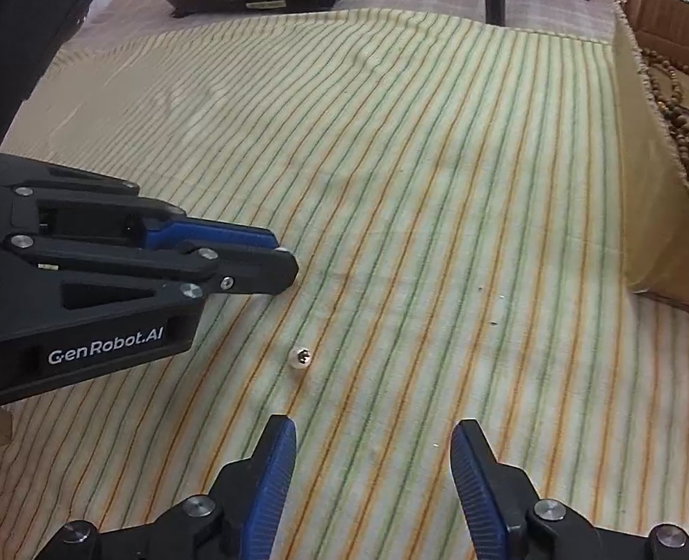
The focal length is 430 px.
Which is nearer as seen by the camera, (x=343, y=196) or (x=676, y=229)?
(x=676, y=229)

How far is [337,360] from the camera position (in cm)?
15.3

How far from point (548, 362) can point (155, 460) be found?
151 millimetres

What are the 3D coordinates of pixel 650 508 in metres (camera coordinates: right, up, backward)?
(0.104, -0.076, -0.102)

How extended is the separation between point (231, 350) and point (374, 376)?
5.7cm

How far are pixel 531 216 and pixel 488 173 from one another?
0.032m

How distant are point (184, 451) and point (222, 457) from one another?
0.016 metres

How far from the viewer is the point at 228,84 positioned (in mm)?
276

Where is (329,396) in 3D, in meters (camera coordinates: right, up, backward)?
(-0.006, -0.041, -0.146)

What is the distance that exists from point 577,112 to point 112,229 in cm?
24.6

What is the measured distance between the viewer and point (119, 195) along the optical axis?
0.476ft

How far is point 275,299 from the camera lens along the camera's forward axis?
0.565 ft

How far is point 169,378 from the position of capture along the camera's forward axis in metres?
0.158

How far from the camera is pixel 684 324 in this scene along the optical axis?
135 millimetres

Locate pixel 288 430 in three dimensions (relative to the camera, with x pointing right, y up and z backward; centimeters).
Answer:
(-1.6, -4.1, -11.1)

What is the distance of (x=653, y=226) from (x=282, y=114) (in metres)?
0.203

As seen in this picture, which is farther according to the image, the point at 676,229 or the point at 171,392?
the point at 171,392

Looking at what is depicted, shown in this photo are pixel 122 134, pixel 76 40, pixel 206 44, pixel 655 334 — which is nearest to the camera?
pixel 655 334

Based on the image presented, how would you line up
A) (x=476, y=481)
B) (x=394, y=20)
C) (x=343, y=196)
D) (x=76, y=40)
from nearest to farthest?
1. (x=476, y=481)
2. (x=343, y=196)
3. (x=394, y=20)
4. (x=76, y=40)

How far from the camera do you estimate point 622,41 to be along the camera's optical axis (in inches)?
6.99

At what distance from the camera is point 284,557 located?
0.386 ft

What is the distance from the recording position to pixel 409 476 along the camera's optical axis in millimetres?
126
